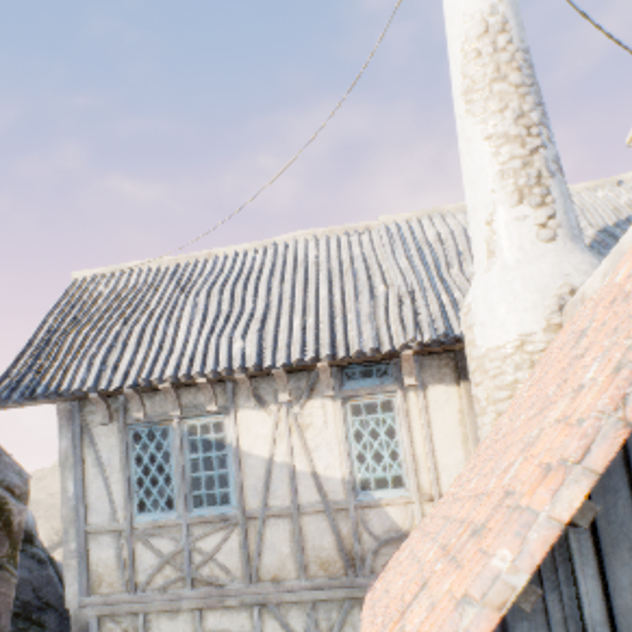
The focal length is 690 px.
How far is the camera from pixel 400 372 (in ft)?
30.1

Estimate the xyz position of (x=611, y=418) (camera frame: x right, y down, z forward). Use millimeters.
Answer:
(907, 331, 2273)

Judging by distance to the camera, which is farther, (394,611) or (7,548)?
(7,548)

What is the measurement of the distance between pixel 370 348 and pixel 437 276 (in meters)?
2.12

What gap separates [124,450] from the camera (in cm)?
927

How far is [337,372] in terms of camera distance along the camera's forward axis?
9.26 meters

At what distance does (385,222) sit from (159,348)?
5075 millimetres

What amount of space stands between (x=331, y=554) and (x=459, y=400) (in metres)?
2.55

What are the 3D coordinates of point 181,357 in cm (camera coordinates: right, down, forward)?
(-187, 59, 934)

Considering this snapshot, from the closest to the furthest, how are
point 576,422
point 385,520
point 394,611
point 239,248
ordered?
point 576,422 → point 394,611 → point 385,520 → point 239,248

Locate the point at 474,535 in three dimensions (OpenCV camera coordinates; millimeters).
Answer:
(682, 976, 3086)

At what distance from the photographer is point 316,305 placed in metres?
10.1

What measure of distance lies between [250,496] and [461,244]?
5185 millimetres

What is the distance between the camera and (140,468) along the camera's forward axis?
9216 mm

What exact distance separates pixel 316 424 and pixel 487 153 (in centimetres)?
395

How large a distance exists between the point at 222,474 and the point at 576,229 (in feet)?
17.3

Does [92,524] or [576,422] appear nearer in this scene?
[576,422]

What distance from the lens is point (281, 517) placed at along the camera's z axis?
8.87 metres

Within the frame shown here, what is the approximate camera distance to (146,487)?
9137 mm

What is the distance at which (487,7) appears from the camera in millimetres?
9295

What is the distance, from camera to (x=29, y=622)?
28.4 ft

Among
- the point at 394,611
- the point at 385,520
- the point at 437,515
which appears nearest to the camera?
the point at 394,611

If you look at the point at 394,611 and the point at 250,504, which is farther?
the point at 250,504
